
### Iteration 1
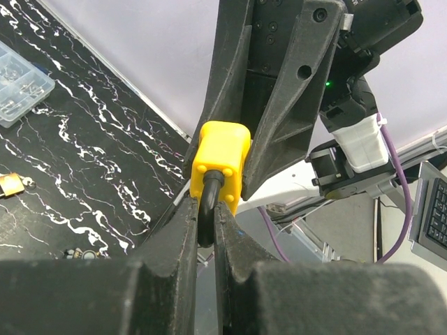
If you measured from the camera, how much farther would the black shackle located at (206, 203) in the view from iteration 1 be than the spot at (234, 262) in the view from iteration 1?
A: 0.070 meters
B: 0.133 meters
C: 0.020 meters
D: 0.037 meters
A

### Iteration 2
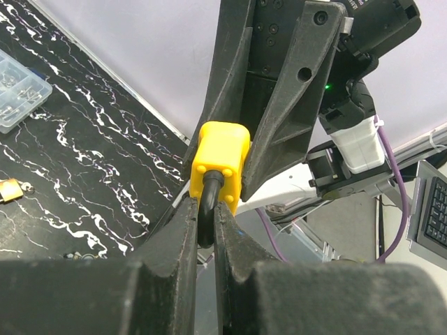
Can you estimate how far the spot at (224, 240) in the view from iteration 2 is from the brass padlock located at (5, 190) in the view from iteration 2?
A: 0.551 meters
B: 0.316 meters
A
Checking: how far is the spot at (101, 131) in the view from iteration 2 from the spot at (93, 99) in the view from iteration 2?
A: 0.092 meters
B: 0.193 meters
A

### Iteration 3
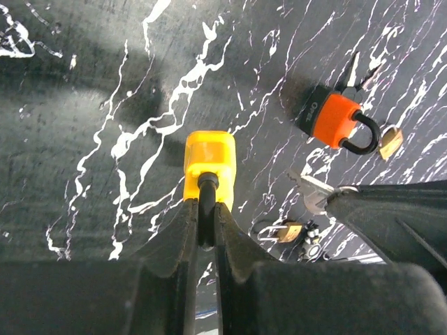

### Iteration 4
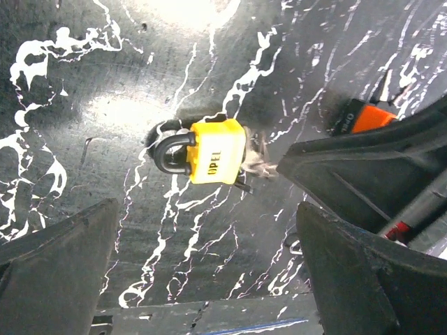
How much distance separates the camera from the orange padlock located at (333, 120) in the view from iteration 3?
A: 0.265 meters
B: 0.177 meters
A
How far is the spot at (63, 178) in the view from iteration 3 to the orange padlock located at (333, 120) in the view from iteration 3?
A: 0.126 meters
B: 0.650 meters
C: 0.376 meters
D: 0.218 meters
D
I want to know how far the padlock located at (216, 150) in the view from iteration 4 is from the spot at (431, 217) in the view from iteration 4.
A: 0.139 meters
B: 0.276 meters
A
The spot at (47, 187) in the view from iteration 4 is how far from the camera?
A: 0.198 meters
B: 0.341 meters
A
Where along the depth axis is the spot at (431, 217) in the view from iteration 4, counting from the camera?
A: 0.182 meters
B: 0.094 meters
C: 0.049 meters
A
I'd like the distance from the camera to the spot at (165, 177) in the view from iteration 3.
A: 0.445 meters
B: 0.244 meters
B
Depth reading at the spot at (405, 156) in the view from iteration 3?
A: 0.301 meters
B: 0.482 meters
B
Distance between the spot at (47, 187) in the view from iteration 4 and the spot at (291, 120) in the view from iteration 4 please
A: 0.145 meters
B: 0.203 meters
B
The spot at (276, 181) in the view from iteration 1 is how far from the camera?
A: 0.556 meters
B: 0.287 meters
A
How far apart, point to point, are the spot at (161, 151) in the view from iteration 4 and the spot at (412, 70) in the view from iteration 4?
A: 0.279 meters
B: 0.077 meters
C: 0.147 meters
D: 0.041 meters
A
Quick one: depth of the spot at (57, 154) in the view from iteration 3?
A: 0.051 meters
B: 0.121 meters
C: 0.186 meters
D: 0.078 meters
C
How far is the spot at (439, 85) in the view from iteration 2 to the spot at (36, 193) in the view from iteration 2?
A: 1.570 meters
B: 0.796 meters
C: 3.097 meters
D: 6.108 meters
B
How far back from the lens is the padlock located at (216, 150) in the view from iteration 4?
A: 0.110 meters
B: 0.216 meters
B
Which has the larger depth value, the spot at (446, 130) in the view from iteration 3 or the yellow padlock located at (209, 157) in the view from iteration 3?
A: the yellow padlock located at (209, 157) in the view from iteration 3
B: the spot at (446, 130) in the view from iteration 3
B
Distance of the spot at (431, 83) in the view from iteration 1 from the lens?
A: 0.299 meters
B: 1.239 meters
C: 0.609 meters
C
